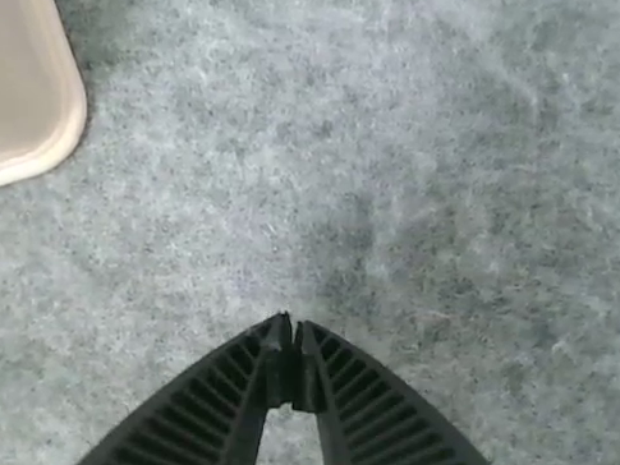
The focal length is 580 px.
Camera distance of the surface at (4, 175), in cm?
~15.2cm.
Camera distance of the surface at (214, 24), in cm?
~15.2cm.
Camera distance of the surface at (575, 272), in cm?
~14.5cm.
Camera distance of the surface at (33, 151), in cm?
~15.1cm.
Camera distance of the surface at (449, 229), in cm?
~14.7cm.
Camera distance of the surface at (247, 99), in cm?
~15.1cm.
